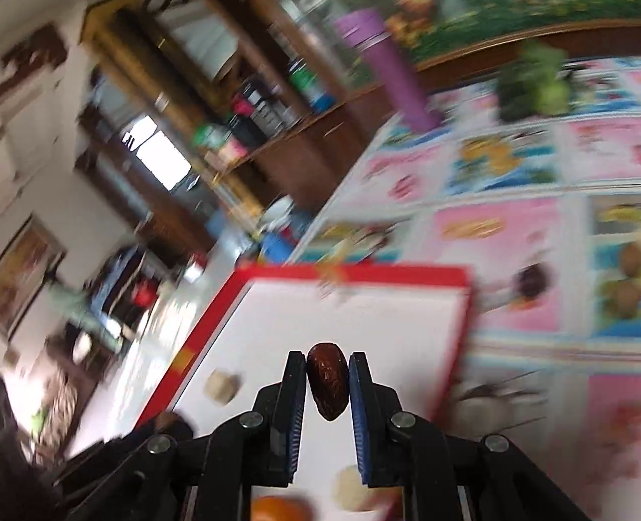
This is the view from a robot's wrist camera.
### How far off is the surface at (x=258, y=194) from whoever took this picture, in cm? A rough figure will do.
213 centimeters

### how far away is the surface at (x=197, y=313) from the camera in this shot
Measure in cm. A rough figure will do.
254 centimeters

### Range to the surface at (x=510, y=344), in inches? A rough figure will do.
6 inches

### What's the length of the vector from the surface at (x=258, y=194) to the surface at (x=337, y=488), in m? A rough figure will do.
2.13 meters

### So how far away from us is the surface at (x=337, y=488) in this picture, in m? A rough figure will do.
0.14 meters

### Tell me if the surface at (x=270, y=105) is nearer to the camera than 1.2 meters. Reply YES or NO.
NO

